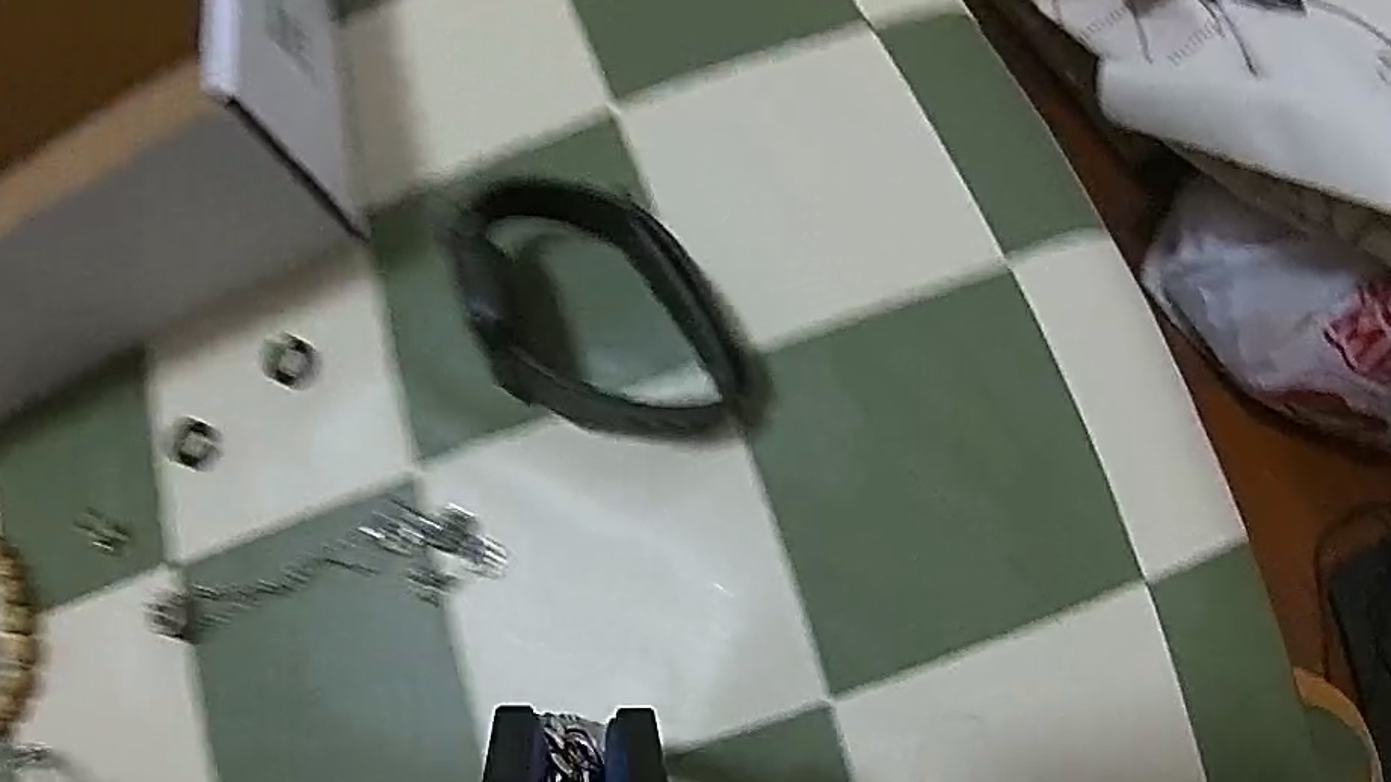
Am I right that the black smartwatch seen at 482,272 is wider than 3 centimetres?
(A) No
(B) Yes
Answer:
(B) Yes
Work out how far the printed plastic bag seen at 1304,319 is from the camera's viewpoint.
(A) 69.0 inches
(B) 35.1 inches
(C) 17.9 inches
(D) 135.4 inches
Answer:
(C) 17.9 inches
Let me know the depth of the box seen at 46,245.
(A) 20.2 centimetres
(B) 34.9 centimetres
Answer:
(A) 20.2 centimetres
